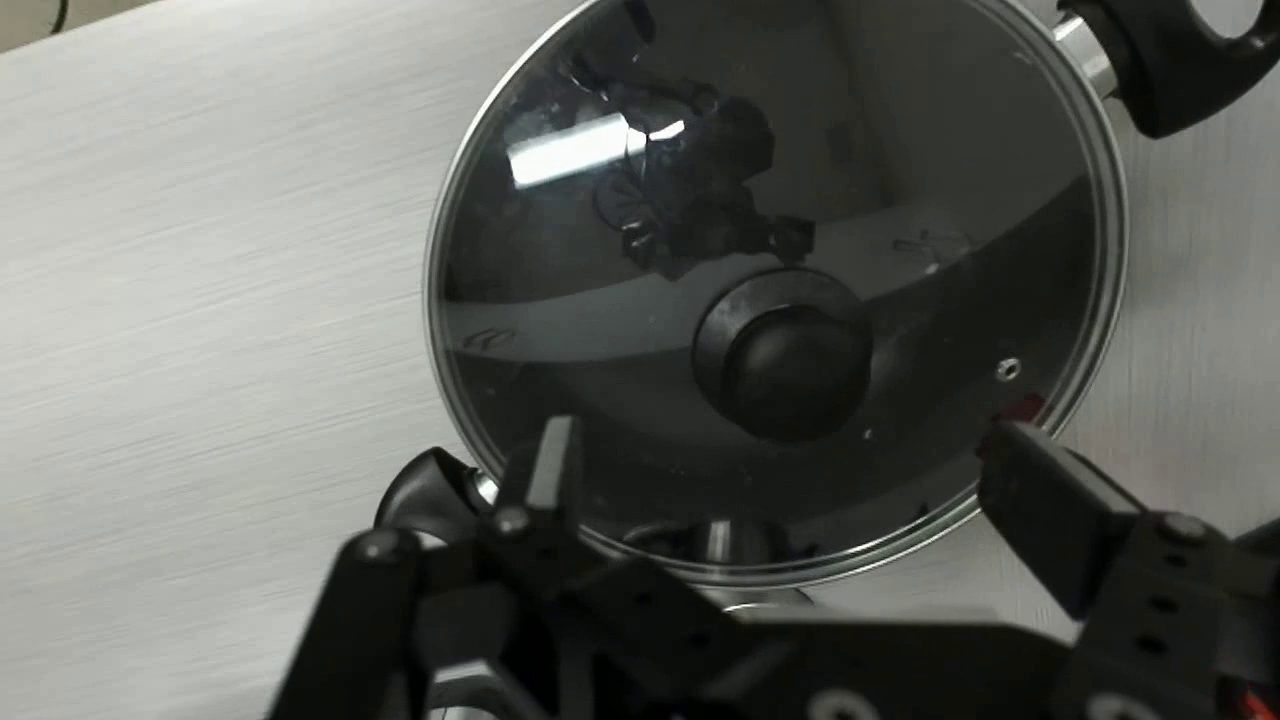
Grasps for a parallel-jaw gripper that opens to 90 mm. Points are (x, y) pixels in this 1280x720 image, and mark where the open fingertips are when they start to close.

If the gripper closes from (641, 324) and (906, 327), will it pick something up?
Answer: Yes

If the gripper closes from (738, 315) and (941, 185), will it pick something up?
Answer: No

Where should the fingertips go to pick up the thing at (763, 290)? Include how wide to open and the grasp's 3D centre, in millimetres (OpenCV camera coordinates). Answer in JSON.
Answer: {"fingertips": [[664, 377], [886, 284]], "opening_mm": 81, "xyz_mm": [44, -10, 249]}

